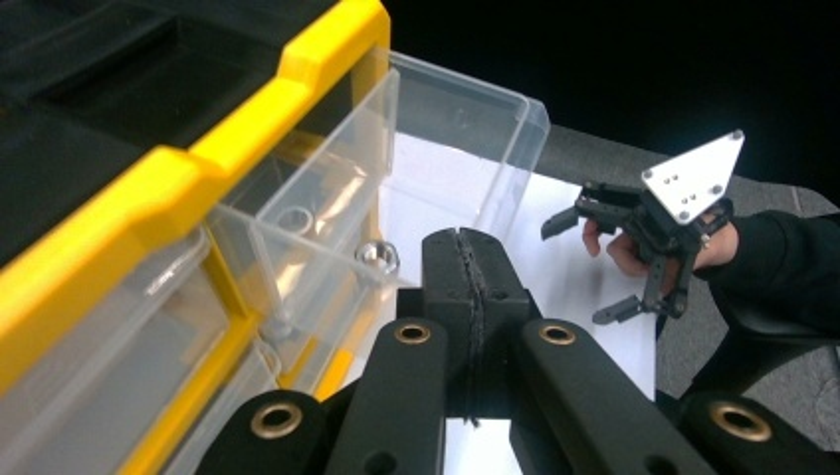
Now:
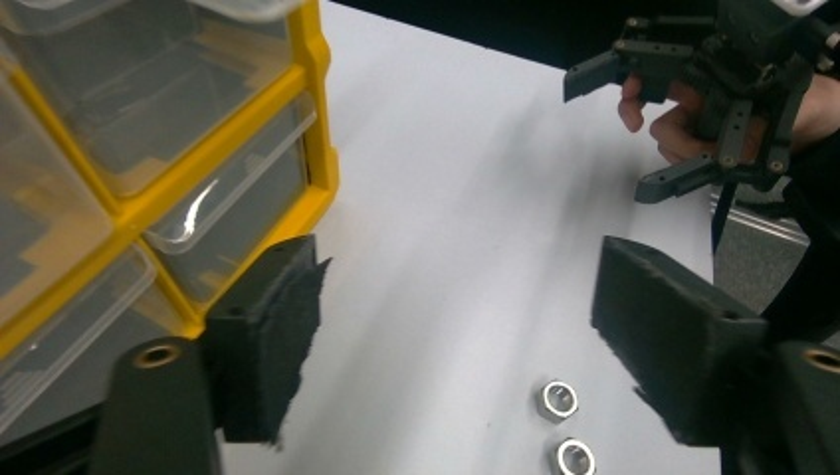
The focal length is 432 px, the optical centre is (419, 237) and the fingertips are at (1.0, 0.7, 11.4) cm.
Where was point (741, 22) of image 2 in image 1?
[656, 208]
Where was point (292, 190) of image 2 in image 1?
[355, 309]
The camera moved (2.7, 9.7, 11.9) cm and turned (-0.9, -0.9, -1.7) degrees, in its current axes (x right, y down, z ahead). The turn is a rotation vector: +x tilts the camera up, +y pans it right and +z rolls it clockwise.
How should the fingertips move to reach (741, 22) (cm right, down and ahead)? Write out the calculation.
Match in image 1: (656, 208)
Lens distortion: small
Without the rotation = (656, 208) rotated by (0.9, 0.9, 1.7) degrees = (666, 208)
Disparity in y = 208 - 22 = 186 px
Pixels from centre = 208 - 237 = -29 px
Depth = (focal length · move down - pixels from centre · move ahead) / disparity = (432 · 9.7 - (-29) · 11.9) / 186 = (4190.4 - (-345.1)) / 186 = 4535.5 / 186 = 24.4 cm
Right of the camera ≈ 18.4 cm
Down from the camera ≈ -12.3 cm
From the fingertips = (right, down, depth) - fingertips = (18.4, -12.3, 24.4) - (1.0, 0.7, 11.4) = (17.4, -13.0, 13.0) cm
Would closing now pinch that exact spot? no
